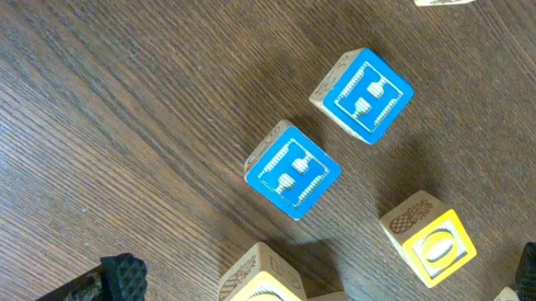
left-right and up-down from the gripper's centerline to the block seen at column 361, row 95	right by 0.7 inches, up by 1.0 inches
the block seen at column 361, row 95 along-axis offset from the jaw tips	2.8 inches
